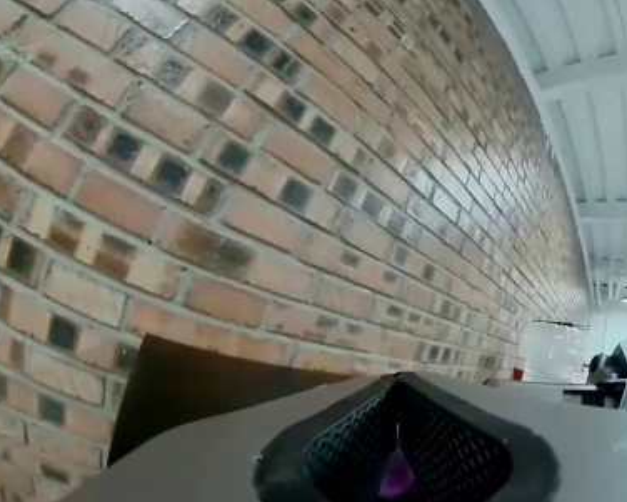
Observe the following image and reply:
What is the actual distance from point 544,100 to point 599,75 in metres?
0.39

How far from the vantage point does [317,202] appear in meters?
0.42

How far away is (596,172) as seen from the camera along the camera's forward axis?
1306mm

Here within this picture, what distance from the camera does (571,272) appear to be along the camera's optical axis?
1434mm

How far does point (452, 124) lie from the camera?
0.56 metres

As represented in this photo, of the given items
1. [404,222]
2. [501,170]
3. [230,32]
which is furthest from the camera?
[501,170]

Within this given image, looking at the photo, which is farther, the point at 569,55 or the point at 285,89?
the point at 569,55

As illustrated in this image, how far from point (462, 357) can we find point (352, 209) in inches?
23.38

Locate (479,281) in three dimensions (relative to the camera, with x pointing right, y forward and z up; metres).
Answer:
(0.503, 0.658, -0.100)

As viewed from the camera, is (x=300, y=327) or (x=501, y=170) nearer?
(x=300, y=327)

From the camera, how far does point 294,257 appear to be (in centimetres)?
40.6

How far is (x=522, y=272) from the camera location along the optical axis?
0.83 m

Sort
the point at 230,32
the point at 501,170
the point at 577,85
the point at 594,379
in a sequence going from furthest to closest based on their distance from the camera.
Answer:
the point at 577,85
the point at 501,170
the point at 230,32
the point at 594,379

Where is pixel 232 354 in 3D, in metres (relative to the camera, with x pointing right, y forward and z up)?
(-0.125, 0.373, -0.152)

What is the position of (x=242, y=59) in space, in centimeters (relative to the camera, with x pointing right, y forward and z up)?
(-12.5, 33.9, 28.8)

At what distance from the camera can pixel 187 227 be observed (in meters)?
0.34

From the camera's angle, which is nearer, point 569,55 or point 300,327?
point 300,327

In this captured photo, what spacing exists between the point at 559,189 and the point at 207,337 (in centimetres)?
200.1

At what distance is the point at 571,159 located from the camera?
1.39 metres

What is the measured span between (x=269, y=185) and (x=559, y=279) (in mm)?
1968

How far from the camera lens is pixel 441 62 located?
526 mm

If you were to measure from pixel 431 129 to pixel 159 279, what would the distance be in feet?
2.02

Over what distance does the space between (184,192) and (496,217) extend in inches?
33.71
